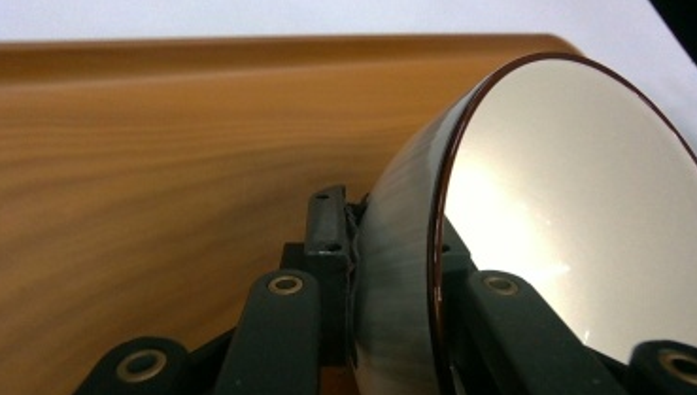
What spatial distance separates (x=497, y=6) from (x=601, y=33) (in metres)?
0.127

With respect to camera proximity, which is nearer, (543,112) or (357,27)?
(543,112)

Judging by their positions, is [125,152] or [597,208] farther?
[597,208]

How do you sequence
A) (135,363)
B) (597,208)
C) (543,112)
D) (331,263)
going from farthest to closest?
(597,208)
(543,112)
(331,263)
(135,363)

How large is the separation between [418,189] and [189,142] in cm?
9.2

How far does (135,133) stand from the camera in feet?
0.442

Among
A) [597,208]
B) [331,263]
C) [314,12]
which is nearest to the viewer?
[331,263]

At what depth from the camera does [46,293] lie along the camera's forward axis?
0.106 metres

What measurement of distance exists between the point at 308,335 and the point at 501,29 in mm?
281

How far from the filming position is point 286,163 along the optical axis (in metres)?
0.157

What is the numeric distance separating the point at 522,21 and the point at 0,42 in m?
0.302

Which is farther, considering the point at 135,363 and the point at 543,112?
the point at 543,112

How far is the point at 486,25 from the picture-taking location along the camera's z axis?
0.901 ft

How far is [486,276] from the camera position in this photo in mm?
76

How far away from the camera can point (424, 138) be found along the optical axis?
99 millimetres

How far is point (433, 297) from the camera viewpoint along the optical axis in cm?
7.4

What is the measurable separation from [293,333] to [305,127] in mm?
119

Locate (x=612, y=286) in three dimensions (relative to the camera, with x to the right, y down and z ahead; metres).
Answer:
(0.107, 0.036, 0.168)

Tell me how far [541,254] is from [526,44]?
0.157 meters

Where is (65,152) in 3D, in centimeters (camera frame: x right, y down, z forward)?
(-8.7, -1.4, 12.2)

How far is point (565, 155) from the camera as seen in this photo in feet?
0.547

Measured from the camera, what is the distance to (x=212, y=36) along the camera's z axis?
155mm

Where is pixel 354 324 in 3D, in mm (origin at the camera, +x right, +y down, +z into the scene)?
(1, 28, 90)
